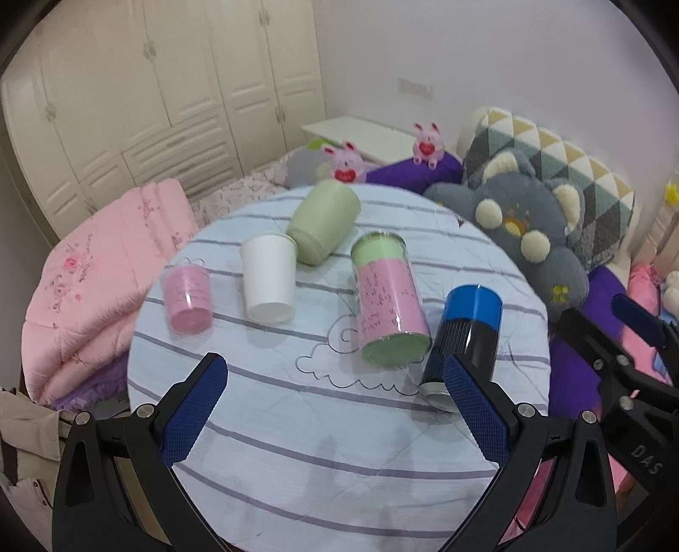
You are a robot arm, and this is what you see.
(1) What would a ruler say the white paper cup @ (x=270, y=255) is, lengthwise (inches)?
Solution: 4.0
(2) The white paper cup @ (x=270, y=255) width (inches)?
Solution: 2.3
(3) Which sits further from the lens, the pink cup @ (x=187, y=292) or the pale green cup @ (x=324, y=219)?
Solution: pale green cup
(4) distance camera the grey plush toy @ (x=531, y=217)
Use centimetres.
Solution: 58.4
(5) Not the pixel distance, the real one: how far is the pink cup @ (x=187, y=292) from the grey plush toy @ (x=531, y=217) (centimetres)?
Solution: 82.9
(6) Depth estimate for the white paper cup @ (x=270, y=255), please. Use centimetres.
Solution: 28.1
